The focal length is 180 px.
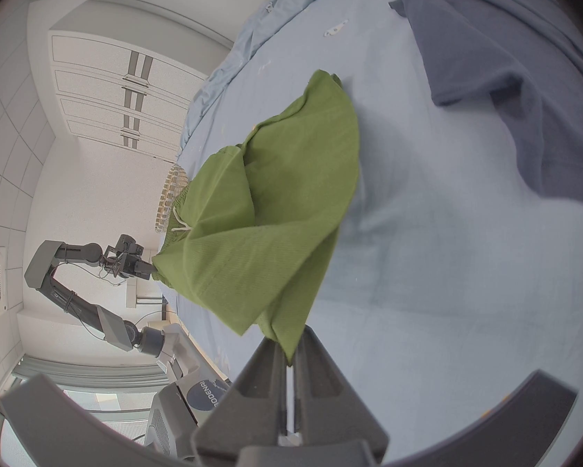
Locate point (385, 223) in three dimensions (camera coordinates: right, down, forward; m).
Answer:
(0.068, -0.007, 0.122)

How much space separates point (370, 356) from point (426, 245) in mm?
87

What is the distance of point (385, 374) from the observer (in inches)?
3.85

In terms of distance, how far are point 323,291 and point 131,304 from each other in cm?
348.5

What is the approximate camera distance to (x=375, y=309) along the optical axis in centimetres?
11.5

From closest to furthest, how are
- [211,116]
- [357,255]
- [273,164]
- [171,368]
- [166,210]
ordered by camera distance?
[357,255], [273,164], [171,368], [166,210], [211,116]

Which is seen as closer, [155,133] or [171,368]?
[171,368]

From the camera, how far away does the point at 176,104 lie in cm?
119.2

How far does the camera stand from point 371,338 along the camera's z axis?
112 mm

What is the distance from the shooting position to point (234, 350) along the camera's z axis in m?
0.226

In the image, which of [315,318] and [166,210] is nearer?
[315,318]

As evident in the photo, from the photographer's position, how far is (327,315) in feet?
0.464

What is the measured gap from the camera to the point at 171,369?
0.340 metres

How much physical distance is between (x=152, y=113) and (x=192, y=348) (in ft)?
6.502

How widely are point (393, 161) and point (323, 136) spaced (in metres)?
0.067

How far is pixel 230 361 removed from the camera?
0.745ft

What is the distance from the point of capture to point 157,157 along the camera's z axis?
6.416 feet

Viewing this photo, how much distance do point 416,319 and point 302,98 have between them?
237mm

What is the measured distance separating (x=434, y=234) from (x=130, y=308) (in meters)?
3.618

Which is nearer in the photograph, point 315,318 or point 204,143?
point 315,318

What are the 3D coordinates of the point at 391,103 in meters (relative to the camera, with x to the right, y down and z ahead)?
(0.089, -0.114, 0.126)

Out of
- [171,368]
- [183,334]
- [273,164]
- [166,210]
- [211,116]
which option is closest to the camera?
[273,164]

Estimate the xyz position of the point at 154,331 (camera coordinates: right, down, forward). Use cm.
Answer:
(-40.2, 28.9, 40.5)
